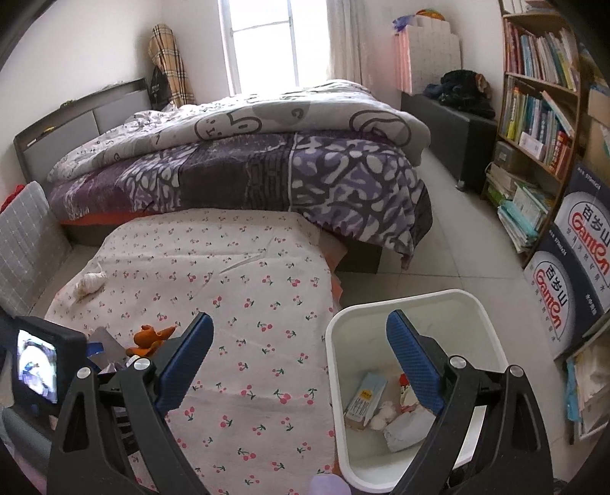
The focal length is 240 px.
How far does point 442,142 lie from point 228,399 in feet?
4.78

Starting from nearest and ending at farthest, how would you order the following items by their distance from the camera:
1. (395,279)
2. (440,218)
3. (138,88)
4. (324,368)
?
(324,368) → (395,279) → (440,218) → (138,88)

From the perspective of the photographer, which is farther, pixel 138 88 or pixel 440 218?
pixel 138 88

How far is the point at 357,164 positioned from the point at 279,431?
0.42 meters

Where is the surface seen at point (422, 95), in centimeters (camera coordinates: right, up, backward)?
(90.3, 116.4, -127.3)

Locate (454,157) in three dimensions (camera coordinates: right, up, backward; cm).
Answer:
(78.5, 48.5, -94.1)

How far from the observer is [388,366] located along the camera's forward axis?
400 millimetres

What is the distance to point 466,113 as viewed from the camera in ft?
2.57

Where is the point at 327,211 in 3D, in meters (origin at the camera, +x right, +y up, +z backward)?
(0.053, 0.082, -0.459)

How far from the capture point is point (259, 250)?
0.36 metres

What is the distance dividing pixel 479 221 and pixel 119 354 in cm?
118.2

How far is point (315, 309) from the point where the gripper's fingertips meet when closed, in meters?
0.15

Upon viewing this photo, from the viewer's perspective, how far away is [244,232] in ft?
1.29

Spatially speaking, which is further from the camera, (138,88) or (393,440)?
(138,88)

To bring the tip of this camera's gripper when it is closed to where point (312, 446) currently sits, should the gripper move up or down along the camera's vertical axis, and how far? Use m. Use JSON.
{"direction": "down", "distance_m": 0.144}

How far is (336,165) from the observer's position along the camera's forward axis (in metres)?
0.41

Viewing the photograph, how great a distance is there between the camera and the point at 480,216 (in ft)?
2.65

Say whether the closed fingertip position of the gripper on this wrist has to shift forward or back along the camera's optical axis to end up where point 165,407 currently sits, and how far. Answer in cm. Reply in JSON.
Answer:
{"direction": "back", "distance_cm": 7.3}

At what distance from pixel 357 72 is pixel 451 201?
5.419 ft

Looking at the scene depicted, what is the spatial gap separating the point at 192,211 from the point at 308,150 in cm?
27.8

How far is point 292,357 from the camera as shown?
23.4 centimetres

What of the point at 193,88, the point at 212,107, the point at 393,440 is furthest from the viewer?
the point at 193,88

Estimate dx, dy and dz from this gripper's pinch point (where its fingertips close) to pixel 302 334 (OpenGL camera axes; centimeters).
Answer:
(0.1, -5.6, -12.4)

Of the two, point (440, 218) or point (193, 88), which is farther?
point (193, 88)

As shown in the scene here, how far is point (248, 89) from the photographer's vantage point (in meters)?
2.08

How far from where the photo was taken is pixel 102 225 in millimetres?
710

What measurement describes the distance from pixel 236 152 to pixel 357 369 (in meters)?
0.50
